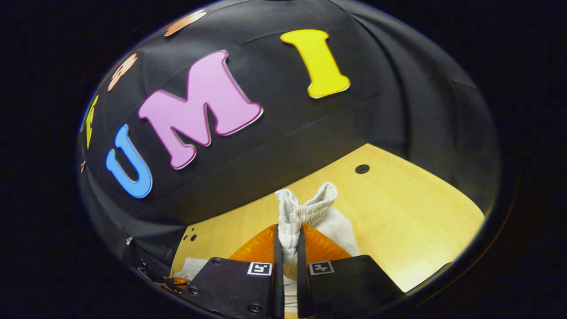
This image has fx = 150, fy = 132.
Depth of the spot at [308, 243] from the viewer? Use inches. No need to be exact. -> 3 in
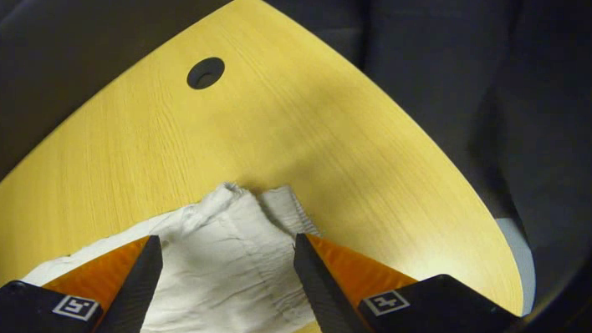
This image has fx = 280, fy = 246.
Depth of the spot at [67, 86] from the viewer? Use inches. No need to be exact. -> 11 in
